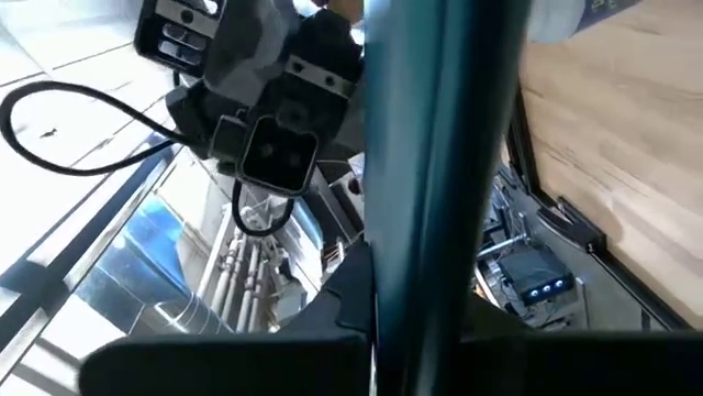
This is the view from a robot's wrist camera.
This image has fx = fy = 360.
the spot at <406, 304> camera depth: 6.4 centimetres
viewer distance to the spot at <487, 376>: 5.3 centimetres
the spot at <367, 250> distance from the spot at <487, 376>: 5.0 centimetres
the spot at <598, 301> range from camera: 340.3 centimetres
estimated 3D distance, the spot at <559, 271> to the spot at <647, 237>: 398.1 centimetres
